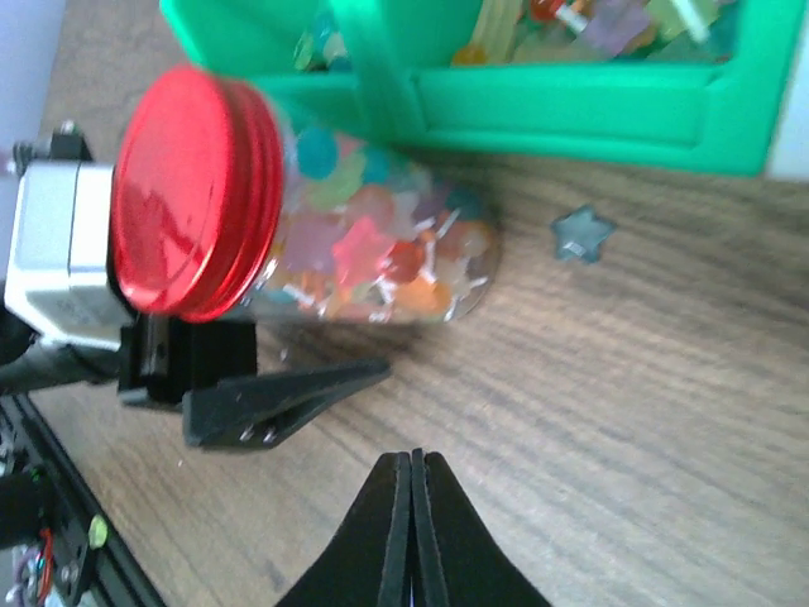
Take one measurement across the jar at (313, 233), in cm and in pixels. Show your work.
Real size ≈ 13.2 cm
Opposite edges: (115, 173), (487, 287)
Size in the image = √((487 − 115)² + (287 − 173)²) = 389 px
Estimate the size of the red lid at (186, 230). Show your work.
Real size ≈ 5.8 cm
Opposite edges: (166, 314), (224, 81)
Size in the image = √((224 − 166)² + (314 − 81)²) = 240 px
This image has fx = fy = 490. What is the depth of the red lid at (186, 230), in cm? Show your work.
Distance from the camera = focal length × real size / size in the image = 490 × 5.8 / 240 = 11.8 cm
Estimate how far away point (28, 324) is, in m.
0.207
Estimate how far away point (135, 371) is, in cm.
19.1
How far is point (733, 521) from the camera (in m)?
0.148
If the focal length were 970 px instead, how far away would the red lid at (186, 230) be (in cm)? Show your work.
Distance from the camera = focal length × real size / size in the image = 970 × 5.8 / 240 = 23.4 cm
